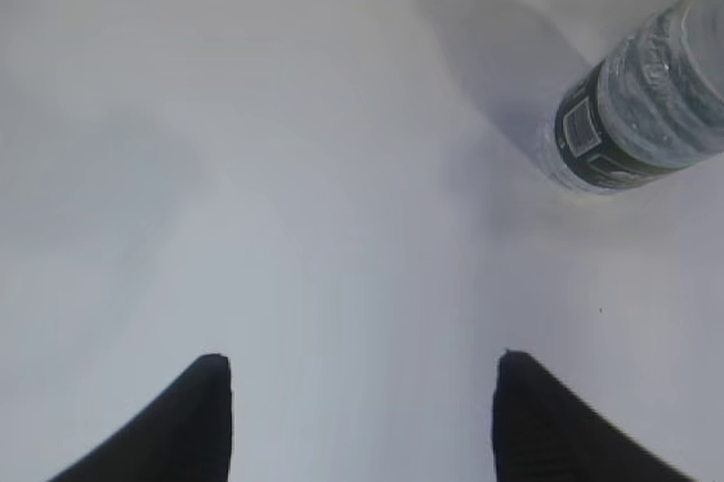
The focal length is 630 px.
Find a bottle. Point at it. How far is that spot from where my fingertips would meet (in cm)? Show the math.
Where the fingertips would meet: at (362, 400), depth ~ 12.0 cm
Bottle: at (673, 98), depth ~ 22.7 cm
Ahead = object depth - fingertip depth = 22.7 - 12.0 = 10.7 cm
Right of the fingertips ~ 11.2 cm
Down from the fingertips ~ -8.0 cm
Total distance = sqrt(ahead**2 + right**2 + down**2) = sqrt(10.7**2 + 11.2**2 + (-8.0)**2) = 17.4 cm
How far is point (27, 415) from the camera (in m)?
0.32
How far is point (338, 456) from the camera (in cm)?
32.2
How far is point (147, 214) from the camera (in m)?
0.33
